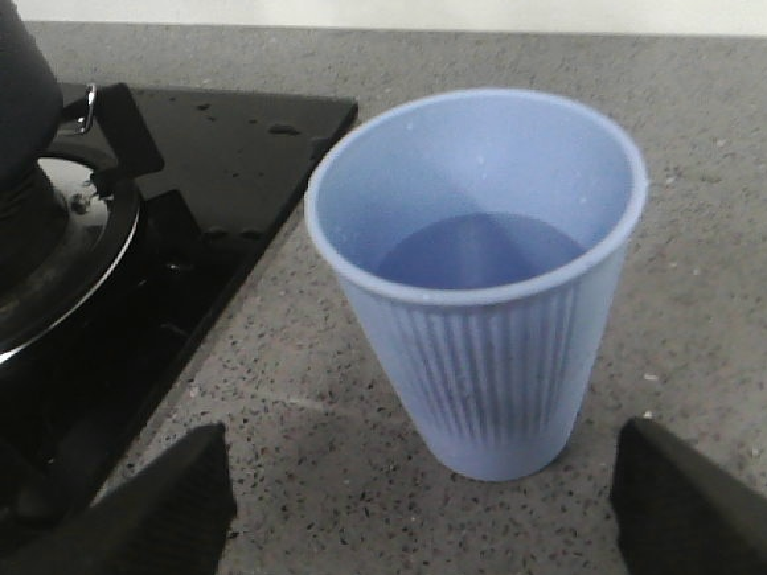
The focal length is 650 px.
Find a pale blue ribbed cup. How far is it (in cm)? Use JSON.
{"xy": [485, 362], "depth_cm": 15.1}
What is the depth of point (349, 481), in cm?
22.4
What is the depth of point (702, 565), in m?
0.085
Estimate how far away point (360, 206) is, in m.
0.177
